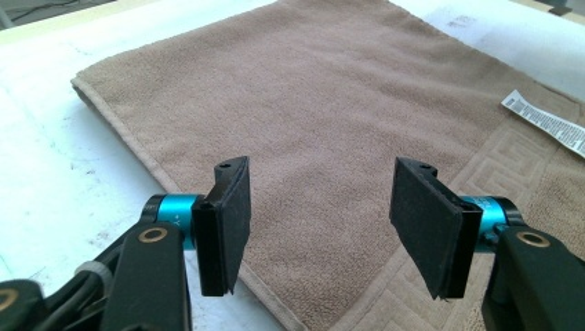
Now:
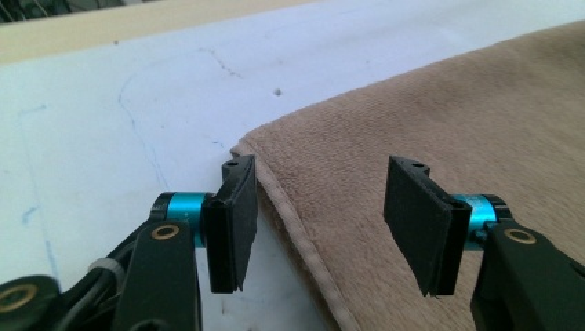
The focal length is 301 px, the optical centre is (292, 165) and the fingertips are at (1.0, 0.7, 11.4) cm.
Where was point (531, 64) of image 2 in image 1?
[300, 10]
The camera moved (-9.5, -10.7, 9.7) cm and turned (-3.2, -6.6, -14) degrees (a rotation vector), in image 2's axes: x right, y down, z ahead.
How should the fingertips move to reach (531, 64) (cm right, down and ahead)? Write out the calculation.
In image 1: (300, 10)
Lens distortion: small
Corrected for the turn = (300, 10) rotated by (3.2, 6.6, 14) degrees = (377, -3)
Parallax in x = 377 - 531 = -154 px
Pixels from centre = 377 - 292 = 85 px
Depth = (focal length × move right - pixels from centre × move ahead) / parallax = (301 × (-9.5) - 85 × 9.7) / (-154) = (-2859.5 - 824.5) / (-154) = -3684 / (-154) = 23.9 cm
Right of the camera ≈ 19.2 cm
Down from the camera ≈ -8.2 cm
From the fingertips = (right, down, depth) - fingertips = (19.2, -8.2, 23.9) - (1.0, 0.7, 11.4) = (18.2, -8.9, 12.5) cm
Between the fingers? no
